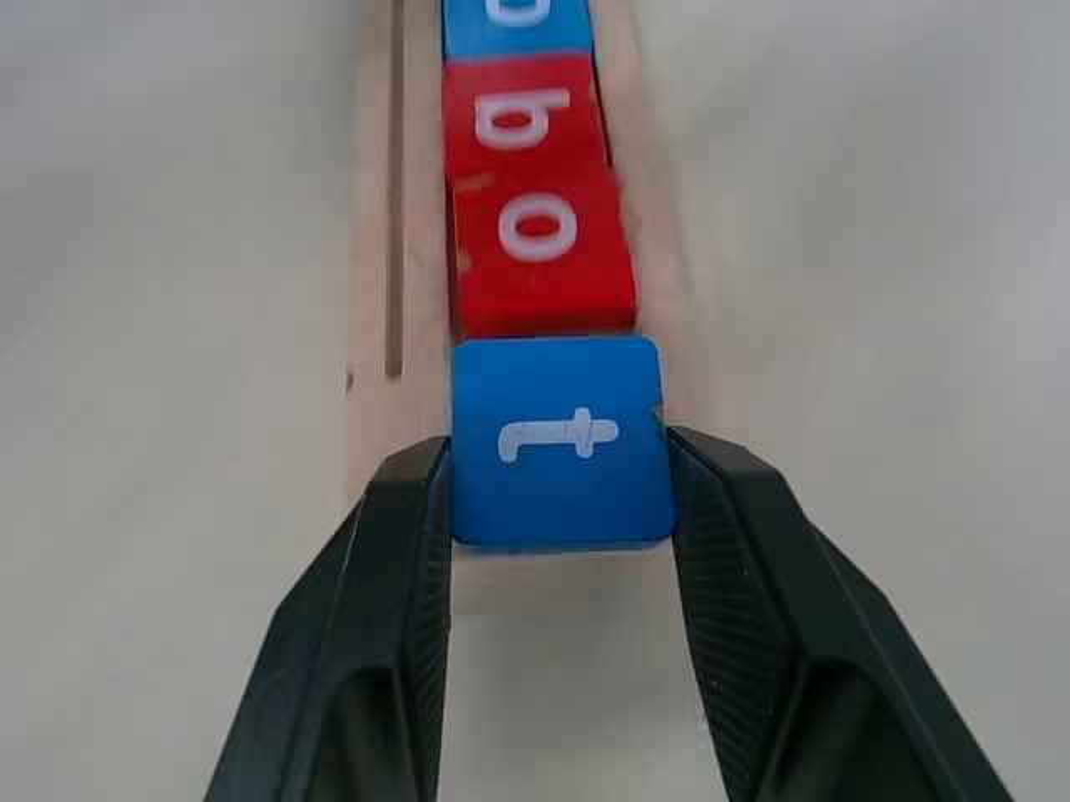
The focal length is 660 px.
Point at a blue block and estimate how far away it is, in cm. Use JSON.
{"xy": [559, 430], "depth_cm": 9.5}
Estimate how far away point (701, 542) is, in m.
0.080
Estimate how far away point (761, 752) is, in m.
0.064
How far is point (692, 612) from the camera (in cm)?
8.6
